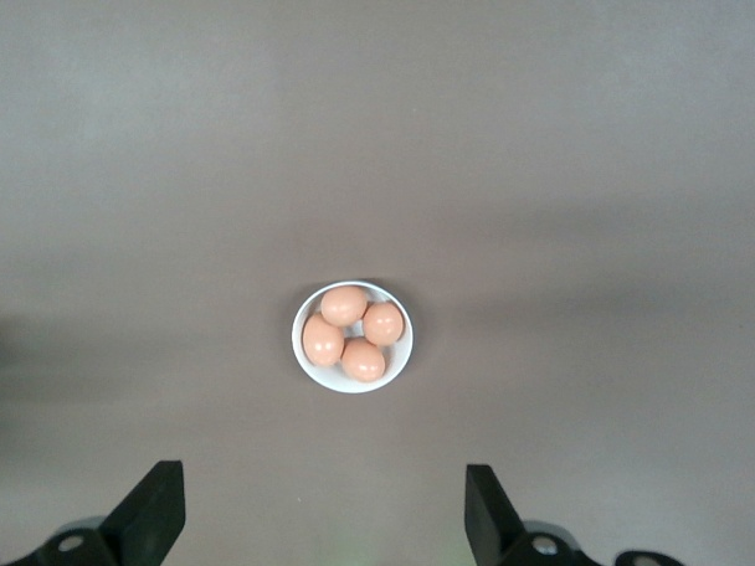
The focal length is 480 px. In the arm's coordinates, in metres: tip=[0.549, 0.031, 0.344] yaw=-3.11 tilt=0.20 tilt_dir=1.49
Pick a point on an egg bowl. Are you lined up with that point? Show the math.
Egg bowl: at (330, 377)
Where the gripper would land: (353, 255)
Offset right in the image ≈ -0.025 m
Offset up in the image ≈ -0.122 m
Image right, in the arm's axes = (cos(yaw), sin(yaw)) = (cos(-3.11), sin(-3.11)) = (-1.000, -0.032)
Image up, in the arm's axes = (-sin(yaw), cos(yaw)) = (0.032, -1.000)
Move = offset right · image right + offset up · image up = -0.025 · (-1.000, -0.032) + (-0.122) · (0.032, -1.000) = (0.021, 0.123) m
New position = tip + move = (0.549, 0.031) + (0.021, 0.123) = (0.570, 0.154) m
Distance to move = √(0.021² + 0.123²) = 0.125 m
Lined up (within 0.02 m)? 0.125 ≥ 0.02, so no
